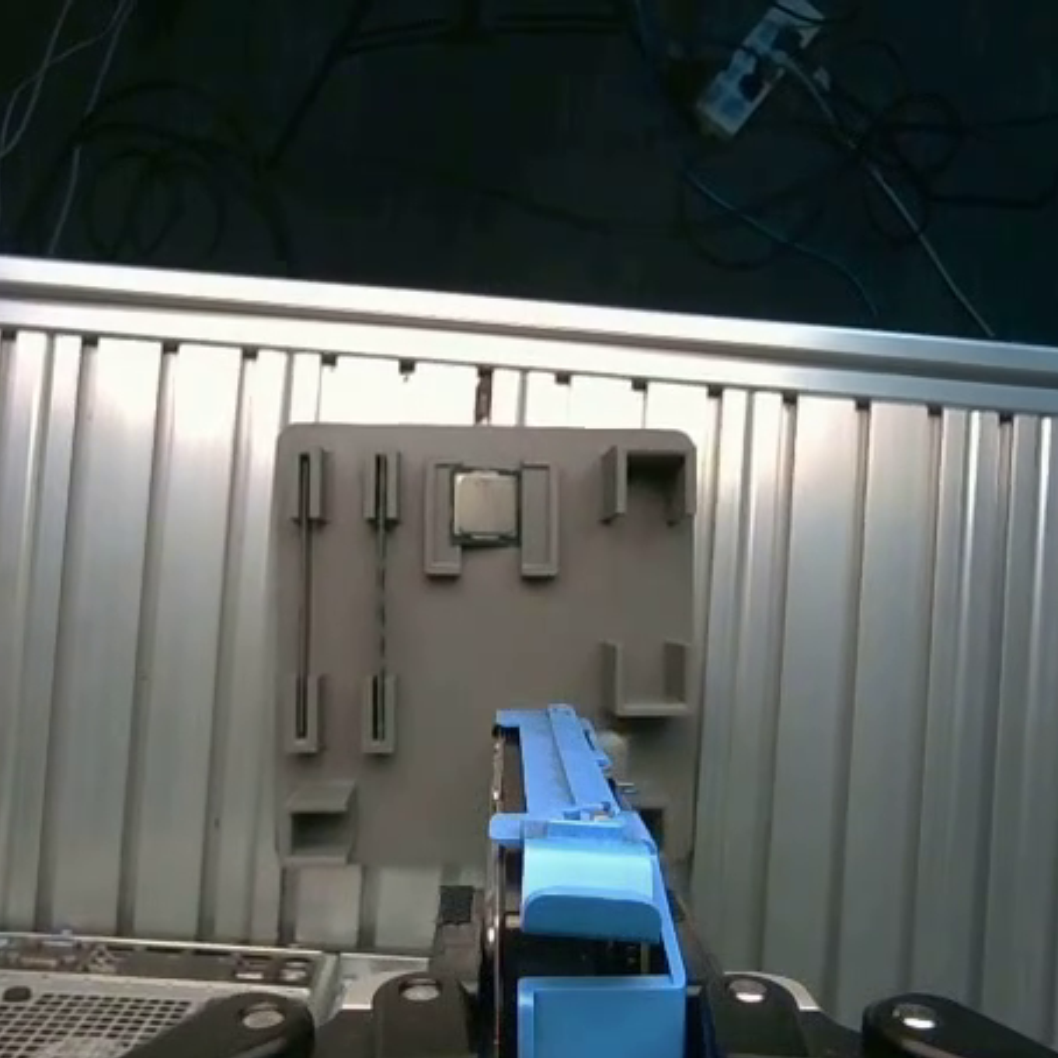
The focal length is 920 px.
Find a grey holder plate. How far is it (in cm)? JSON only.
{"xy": [467, 630], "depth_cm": 45.6}
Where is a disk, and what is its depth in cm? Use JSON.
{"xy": [569, 854], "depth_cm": 12.3}
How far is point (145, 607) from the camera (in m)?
0.454
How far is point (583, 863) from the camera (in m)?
0.120
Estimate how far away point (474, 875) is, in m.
0.454
